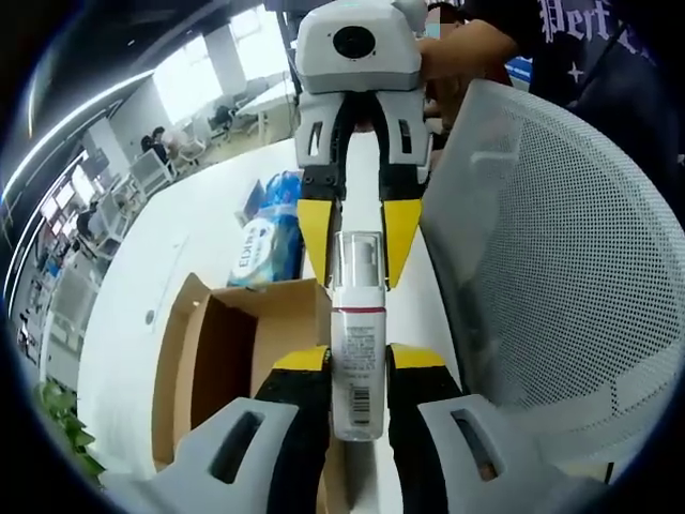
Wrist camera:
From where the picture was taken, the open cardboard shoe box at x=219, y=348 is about 24 centimeters away.
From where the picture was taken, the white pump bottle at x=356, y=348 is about 10 centimeters away.
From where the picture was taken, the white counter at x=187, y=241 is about 49 centimeters away.
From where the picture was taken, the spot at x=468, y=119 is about 24 centimeters away.
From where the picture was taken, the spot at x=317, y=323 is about 21 centimeters away.
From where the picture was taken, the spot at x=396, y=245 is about 12 centimeters away.
